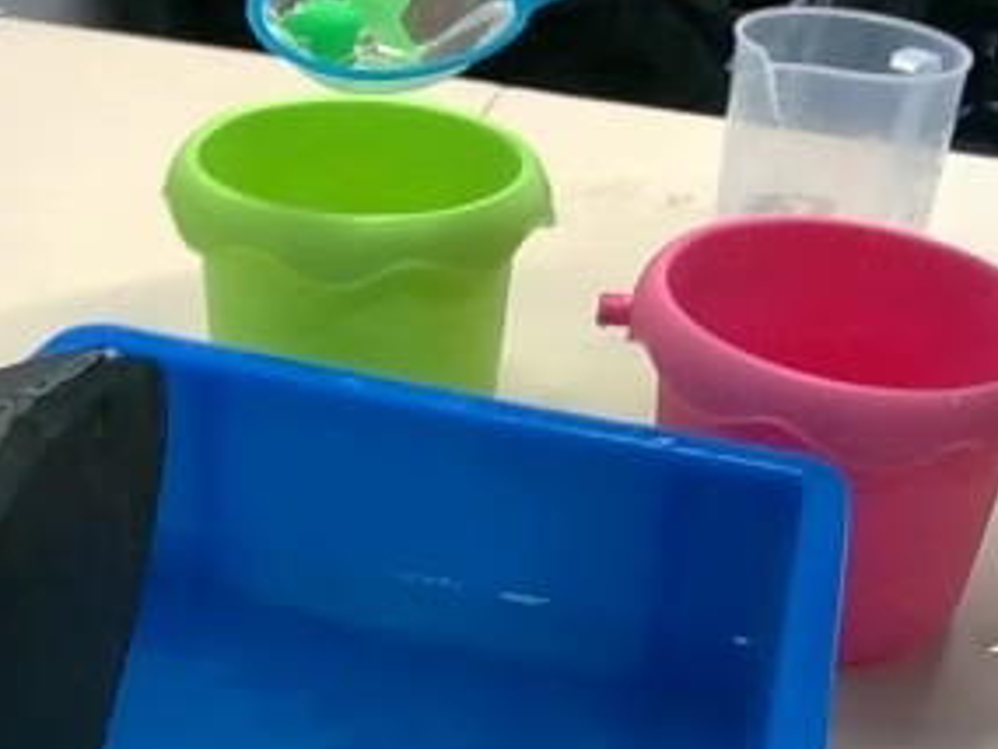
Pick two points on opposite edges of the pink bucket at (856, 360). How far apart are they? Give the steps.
Physical size: about 10.0 cm
Opposite edges: (751, 222), (985, 528)
Apparent size = sqrt((985 - 751)^2 + (528 - 222)^2) = 385 px
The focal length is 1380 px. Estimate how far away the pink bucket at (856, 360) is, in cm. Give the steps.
Depth = focal length * physical size / apparent size = 1380 * 10.0 / 385 = 35.8 cm
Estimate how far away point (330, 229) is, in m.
0.361
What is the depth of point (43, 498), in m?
0.071
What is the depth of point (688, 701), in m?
0.308
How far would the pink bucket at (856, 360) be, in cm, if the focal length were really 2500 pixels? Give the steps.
Depth = focal length * physical size / apparent size = 2500 * 10.0 / 385 = 64.9 cm
